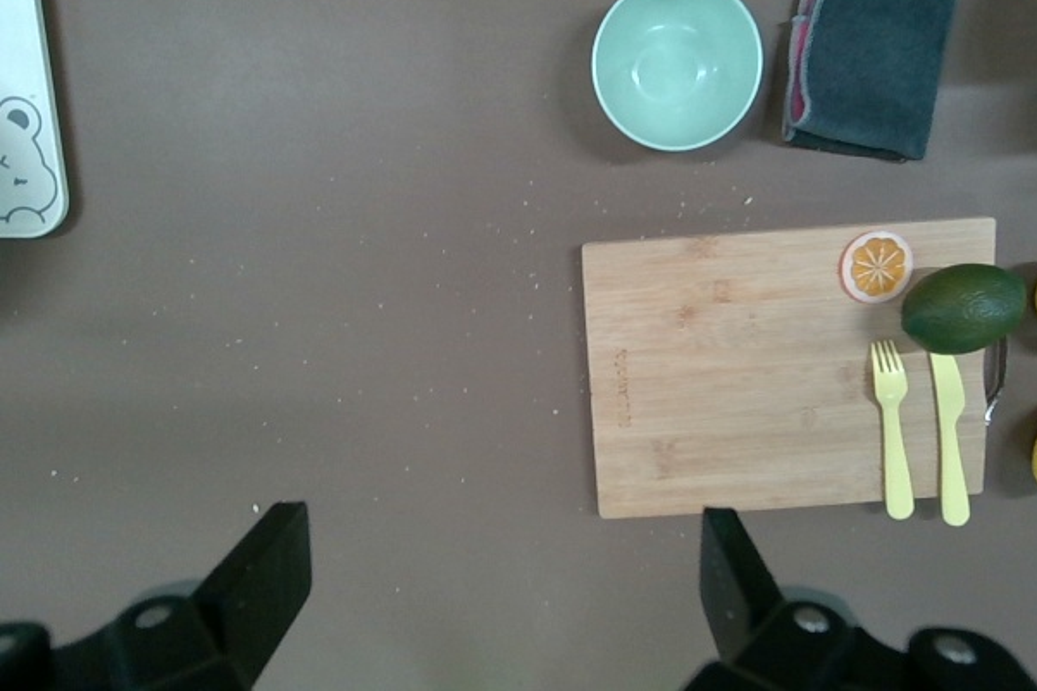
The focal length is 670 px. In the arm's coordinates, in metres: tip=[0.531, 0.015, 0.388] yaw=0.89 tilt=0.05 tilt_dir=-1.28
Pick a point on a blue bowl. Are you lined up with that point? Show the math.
Blue bowl: pixel (679, 43)
Spot straight below the gripper: (550, 279)
Error right in the image ≈ 0.099 m
Error up in the image ≈ 0.182 m
Image right, in the arm's axes = (cos(yaw), sin(yaw)) = (cos(0.89), sin(0.89)) = (0.629, 0.777)
Image up, in the arm's axes = (-sin(yaw), cos(yaw)) = (-0.777, 0.629)
Move = error right × image right + error up × image up = 0.099 × (0.629, 0.777) + 0.182 × (-0.777, 0.629) = (-0.079, 0.191) m
New position = tip + move = (0.531, 0.015) + (-0.079, 0.191) = (0.452, 0.206) m
Length of the move = √((-0.079)² + 0.191²) = 0.207 m
Lined up (within 0.02 m)? 0.207 ≥ 0.02, so no
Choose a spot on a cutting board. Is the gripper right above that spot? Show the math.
Cutting board: pixel (732, 398)
Spot straight below the gripper: (550, 279)
Error right in the image ≈ 0.151 m
Error up in the image ≈ -0.099 m
Image right, in the arm's axes = (cos(yaw), sin(yaw)) = (cos(0.89), sin(0.89)) = (0.629, 0.777)
Image up, in the arm's axes = (-sin(yaw), cos(yaw)) = (-0.777, 0.629)
Move = error right × image right + error up × image up = 0.151 × (0.629, 0.777) + (-0.099) × (-0.777, 0.629) = (0.172, 0.055) m
New position = tip + move = (0.531, 0.015) + (0.172, 0.055) = (0.703, 0.070) m
Length of the move = √(0.172² + 0.055²) = 0.181 m
Lined up (within 0.02 m)? 0.181 ≥ 0.02, so no
